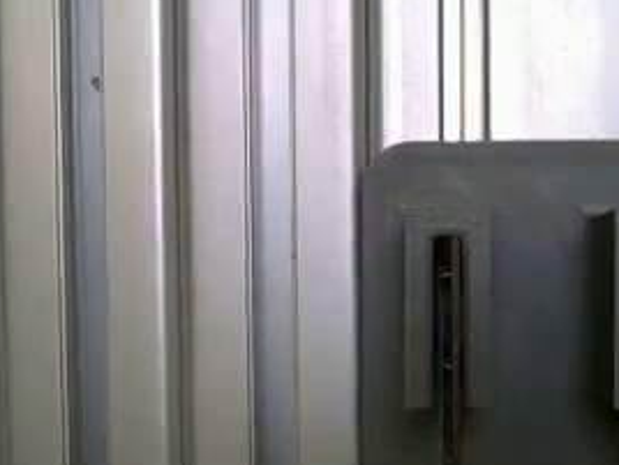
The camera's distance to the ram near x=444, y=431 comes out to 6.7 inches.
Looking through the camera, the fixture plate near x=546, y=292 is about 6.8 inches away.
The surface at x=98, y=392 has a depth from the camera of 7.5 inches.
